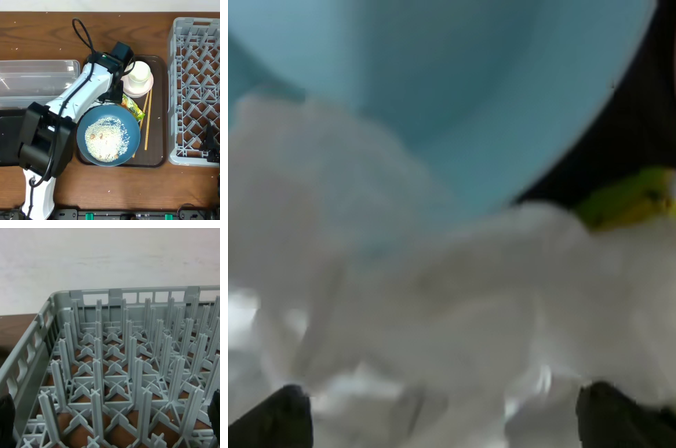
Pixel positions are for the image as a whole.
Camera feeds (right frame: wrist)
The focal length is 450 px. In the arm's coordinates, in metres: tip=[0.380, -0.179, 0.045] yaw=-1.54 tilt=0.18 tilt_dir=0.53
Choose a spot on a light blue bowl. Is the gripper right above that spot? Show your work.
Light blue bowl: at (409, 83)
Spot straight below the gripper: (450, 321)
Error right in the image ≈ -0.012 m
Error up in the image ≈ 0.067 m
Image right, in the arm's axes = (cos(yaw), sin(yaw)) = (cos(-1.54), sin(-1.54)) = (0.031, -1.000)
Image up, in the arm's axes = (-sin(yaw), cos(yaw)) = (1.000, 0.031)
Move = error right * image right + error up * image up = -0.012 * (0.031, -1.000) + 0.067 * (1.000, 0.031) = (0.067, 0.014) m
New position = tip + move = (0.380, -0.179) + (0.067, 0.014) = (0.447, -0.165) m
Length of the move = sqrt(0.067^2 + 0.014^2) = 0.068 m
Lined up (within 0.02 m)? 0.068 >= 0.02, so no
